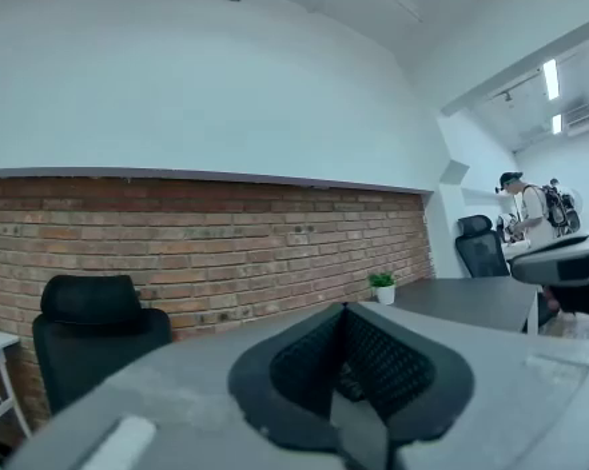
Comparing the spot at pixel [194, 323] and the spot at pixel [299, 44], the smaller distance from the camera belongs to the spot at pixel [194, 323].
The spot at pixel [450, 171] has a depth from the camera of 1.215 m.
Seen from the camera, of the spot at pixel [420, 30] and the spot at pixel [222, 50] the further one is the spot at pixel [420, 30].
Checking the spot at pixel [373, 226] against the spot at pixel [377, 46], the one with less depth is the spot at pixel [373, 226].
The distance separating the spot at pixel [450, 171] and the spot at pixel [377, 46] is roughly 1.548 m.
